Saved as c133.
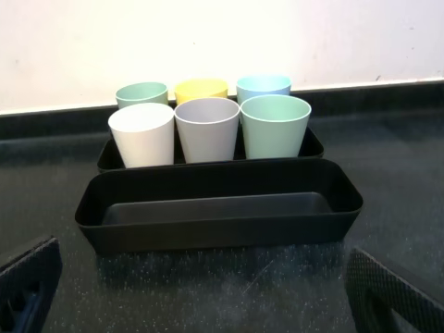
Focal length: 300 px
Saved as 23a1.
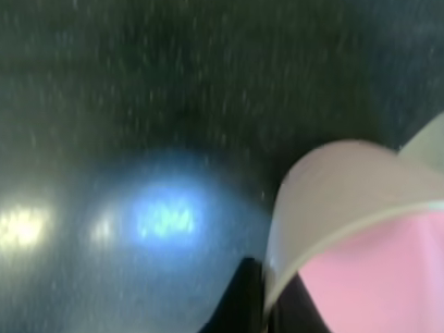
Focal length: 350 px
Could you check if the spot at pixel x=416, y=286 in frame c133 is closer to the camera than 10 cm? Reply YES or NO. YES.
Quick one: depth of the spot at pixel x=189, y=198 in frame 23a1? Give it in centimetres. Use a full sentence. The spot at pixel x=189, y=198 in frame 23a1 is at a depth of 14.9 cm.
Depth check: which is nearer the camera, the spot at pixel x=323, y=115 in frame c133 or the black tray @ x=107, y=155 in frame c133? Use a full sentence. Looking at the spot at pixel x=323, y=115 in frame c133 and the black tray @ x=107, y=155 in frame c133, what sits nearer the lens is the black tray @ x=107, y=155 in frame c133.
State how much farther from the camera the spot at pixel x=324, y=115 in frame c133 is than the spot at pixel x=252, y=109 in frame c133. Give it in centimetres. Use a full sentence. The difference in camera distance, the spot at pixel x=324, y=115 in frame c133 minus the spot at pixel x=252, y=109 in frame c133, is 14.1 cm.
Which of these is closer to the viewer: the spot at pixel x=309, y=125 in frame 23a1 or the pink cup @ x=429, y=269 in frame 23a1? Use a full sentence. Out of the spot at pixel x=309, y=125 in frame 23a1 and the pink cup @ x=429, y=269 in frame 23a1, closest to the camera is the pink cup @ x=429, y=269 in frame 23a1.
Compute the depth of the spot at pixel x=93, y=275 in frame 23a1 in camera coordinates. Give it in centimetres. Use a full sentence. Seen from the camera, the spot at pixel x=93, y=275 in frame 23a1 lies at a depth of 14.9 cm.
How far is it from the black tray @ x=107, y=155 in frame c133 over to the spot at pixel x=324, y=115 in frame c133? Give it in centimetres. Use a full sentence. Going straight from the black tray @ x=107, y=155 in frame c133 to the spot at pixel x=324, y=115 in frame c133 covers 34.3 cm.
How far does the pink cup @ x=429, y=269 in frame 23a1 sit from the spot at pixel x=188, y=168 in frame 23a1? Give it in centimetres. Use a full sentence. In the real scene, the spot at pixel x=188, y=168 in frame 23a1 and the pink cup @ x=429, y=269 in frame 23a1 are separated by 9.9 cm, point to point.
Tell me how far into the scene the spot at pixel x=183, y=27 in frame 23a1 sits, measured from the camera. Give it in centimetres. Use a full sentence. The camera sees the spot at pixel x=183, y=27 in frame 23a1 at a depth of 13.0 cm.
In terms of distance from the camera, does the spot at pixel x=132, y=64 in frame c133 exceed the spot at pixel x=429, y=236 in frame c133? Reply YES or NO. YES.
